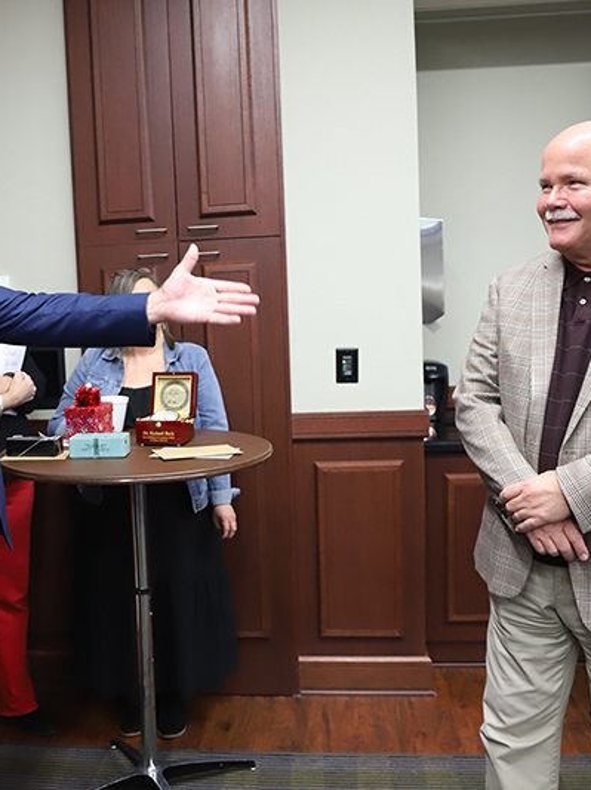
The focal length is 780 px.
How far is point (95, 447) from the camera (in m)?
2.045
